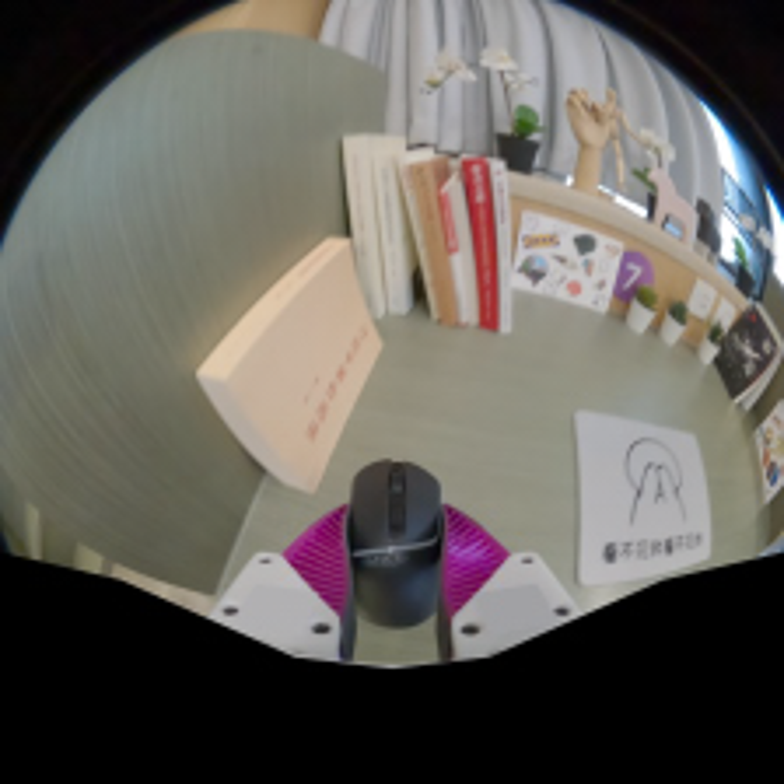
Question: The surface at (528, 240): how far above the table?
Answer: 9.4 cm

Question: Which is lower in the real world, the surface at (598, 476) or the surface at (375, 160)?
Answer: the surface at (598, 476)

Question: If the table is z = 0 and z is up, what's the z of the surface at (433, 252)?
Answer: 10.9 cm

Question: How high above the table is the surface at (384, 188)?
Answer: 18.8 cm

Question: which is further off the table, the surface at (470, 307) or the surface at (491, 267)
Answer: the surface at (491, 267)

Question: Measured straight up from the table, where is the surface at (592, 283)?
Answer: 4.9 cm

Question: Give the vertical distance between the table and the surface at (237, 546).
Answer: 0.0 cm

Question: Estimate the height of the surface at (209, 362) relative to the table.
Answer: 14.4 cm

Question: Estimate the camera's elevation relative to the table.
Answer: 26.0 cm

